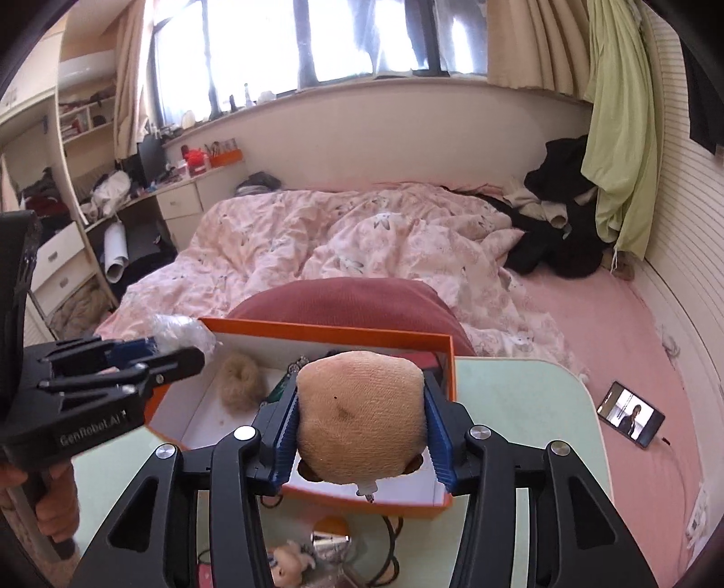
[INFO] the tan plush @ (362, 416) camera range: 86 mm
[INFO] farther item, the surface at (245, 276) vs the surface at (207, 518): The surface at (245, 276)
[INFO] the tan plush @ (362, 416) / the surface at (544, 248) distance: 792 mm
[INFO] the surface at (546, 434) z-depth: 184 mm
